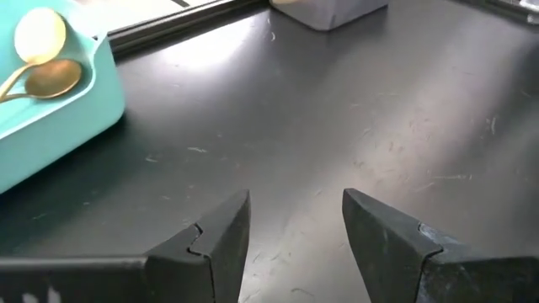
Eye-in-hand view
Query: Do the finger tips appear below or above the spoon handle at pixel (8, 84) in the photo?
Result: below
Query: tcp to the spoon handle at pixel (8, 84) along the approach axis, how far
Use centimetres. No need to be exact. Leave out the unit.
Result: 14
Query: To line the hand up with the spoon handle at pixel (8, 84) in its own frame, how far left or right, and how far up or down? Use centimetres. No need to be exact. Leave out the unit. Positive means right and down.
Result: (-24, -3)
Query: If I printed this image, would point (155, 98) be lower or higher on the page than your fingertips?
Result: higher
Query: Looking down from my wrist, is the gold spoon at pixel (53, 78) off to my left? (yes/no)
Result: yes
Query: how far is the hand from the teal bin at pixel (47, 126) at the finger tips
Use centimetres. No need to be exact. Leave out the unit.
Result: 20
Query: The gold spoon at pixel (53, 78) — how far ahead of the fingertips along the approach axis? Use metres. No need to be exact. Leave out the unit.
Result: 0.16
